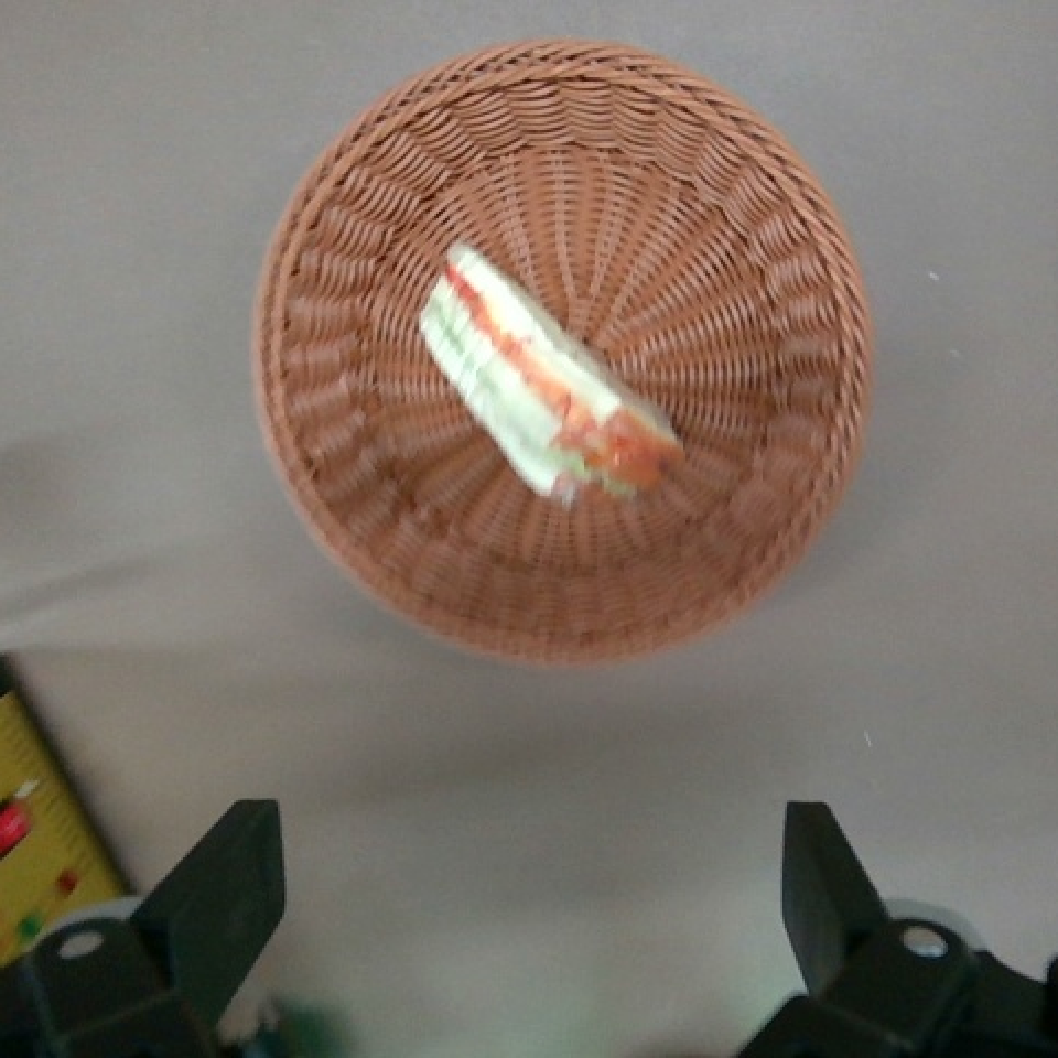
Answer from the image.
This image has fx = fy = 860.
Of the sandwich and the basket seen at (358,497), the narrower object in reality is the sandwich.
The sandwich, when compared with the basket seen at (358,497) in the photo, sits on the right.
